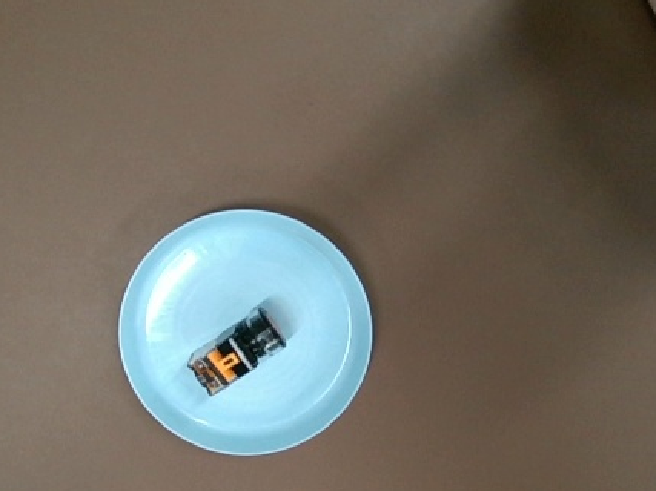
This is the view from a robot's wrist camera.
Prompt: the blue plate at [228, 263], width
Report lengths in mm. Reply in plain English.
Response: Around 185 millimetres, I'd say.

